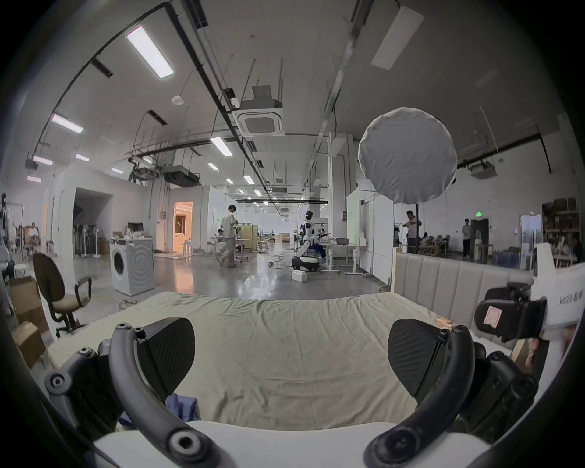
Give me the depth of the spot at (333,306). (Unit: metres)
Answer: The camera is 1.090 m from the spot at (333,306).
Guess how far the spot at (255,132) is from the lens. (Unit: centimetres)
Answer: About 342.7 cm.
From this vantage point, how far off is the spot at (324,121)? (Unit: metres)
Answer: Roughly 4.577 m from the viewpoint.
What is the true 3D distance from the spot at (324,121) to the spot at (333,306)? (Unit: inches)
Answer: They're about 210.3 in apart.
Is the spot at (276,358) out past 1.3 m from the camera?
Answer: No
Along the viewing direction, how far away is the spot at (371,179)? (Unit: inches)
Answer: About 54.3 in from the camera.
